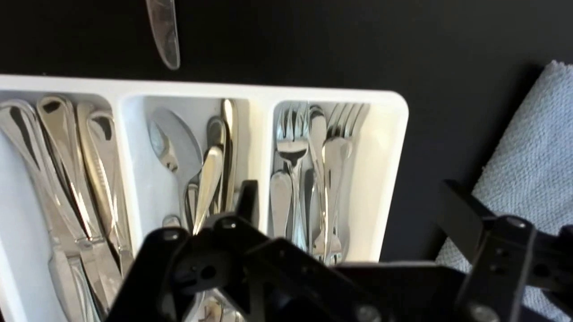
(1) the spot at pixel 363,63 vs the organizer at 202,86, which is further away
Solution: the spot at pixel 363,63
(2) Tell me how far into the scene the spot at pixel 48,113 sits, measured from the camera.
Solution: 21.8 centimeters
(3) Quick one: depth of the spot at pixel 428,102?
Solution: 27.6 centimeters
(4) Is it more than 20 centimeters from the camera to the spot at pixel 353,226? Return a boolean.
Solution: true
